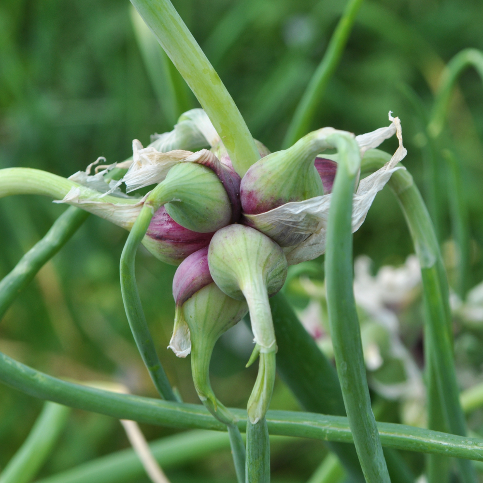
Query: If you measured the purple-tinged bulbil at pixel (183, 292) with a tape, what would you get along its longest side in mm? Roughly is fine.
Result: Approximately 27 mm.
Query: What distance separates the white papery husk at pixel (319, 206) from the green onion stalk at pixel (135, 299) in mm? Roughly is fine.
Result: Approximately 50 mm.
